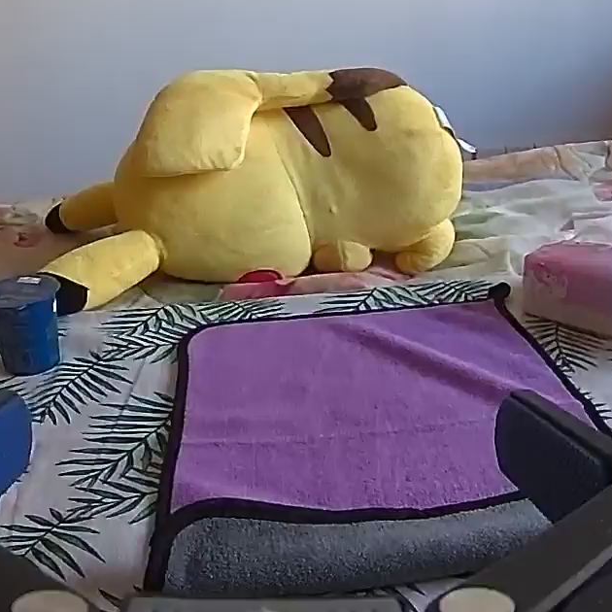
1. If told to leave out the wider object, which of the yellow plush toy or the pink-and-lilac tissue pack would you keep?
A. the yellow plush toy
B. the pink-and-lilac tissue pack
B. the pink-and-lilac tissue pack
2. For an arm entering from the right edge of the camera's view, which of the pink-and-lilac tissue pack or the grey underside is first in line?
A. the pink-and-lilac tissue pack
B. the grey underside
A. the pink-and-lilac tissue pack
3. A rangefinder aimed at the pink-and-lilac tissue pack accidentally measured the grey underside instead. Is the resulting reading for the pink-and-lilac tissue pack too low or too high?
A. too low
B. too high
A. too low
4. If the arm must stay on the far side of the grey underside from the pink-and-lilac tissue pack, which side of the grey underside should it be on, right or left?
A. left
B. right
A. left
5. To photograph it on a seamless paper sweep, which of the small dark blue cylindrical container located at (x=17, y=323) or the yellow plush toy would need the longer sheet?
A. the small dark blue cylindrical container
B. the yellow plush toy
B. the yellow plush toy
